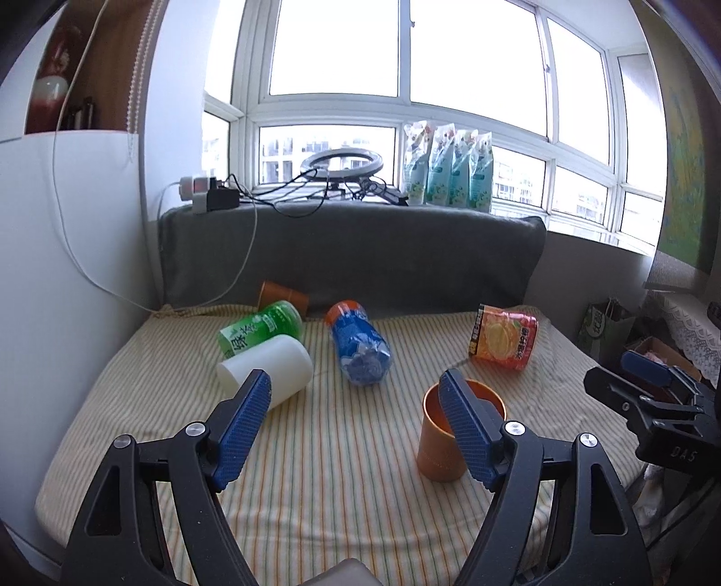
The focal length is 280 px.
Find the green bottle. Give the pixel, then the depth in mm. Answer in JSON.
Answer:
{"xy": [259, 328], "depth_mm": 355}

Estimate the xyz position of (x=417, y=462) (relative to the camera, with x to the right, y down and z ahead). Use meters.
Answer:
(0.061, 0.159, 0.232)

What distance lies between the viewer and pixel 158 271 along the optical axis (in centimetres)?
49.4

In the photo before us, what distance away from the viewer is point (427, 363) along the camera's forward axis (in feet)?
1.257

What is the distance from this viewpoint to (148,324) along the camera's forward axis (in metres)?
0.421

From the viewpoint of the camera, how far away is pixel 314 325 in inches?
18.36

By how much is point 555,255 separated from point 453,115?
2.975ft

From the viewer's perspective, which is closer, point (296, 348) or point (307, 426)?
point (307, 426)

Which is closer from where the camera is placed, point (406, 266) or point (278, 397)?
point (278, 397)

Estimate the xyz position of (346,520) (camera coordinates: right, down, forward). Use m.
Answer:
(-0.007, 0.184, 0.176)

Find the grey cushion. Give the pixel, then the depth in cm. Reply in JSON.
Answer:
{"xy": [360, 252], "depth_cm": 50.0}

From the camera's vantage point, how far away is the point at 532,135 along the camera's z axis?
107.4 centimetres

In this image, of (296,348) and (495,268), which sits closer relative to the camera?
(296,348)

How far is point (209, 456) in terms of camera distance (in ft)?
0.207

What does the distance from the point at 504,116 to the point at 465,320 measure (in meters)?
1.293

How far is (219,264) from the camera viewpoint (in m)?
0.484

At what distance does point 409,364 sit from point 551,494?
0.264 m

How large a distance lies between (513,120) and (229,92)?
4.627 ft

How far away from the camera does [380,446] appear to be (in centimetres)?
25.4
